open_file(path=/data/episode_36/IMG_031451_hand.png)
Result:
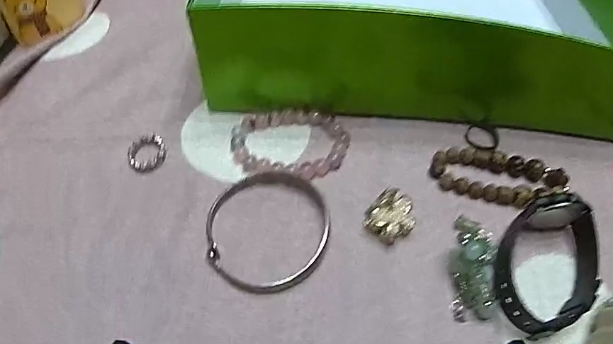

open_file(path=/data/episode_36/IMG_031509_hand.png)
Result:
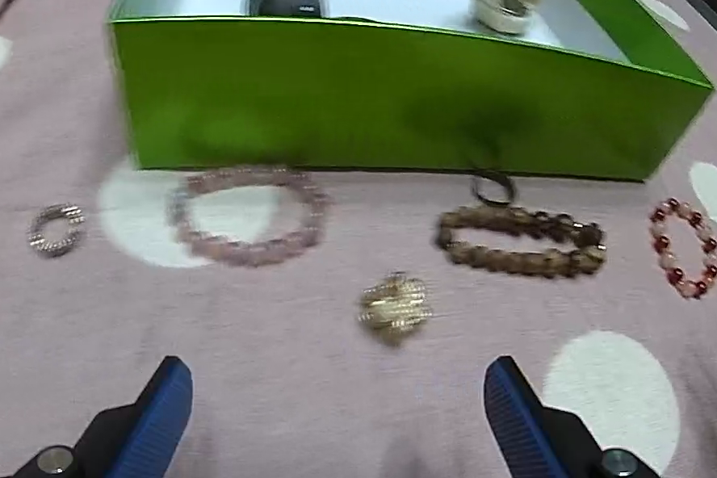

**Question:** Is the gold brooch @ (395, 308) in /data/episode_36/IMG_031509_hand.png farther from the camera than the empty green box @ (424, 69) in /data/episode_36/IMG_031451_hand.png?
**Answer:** No

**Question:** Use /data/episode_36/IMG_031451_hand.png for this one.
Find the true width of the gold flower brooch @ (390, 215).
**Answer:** Roughly 2.2 cm

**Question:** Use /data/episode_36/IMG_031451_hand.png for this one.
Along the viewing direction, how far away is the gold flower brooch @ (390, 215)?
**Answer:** Roughly 19.9 cm

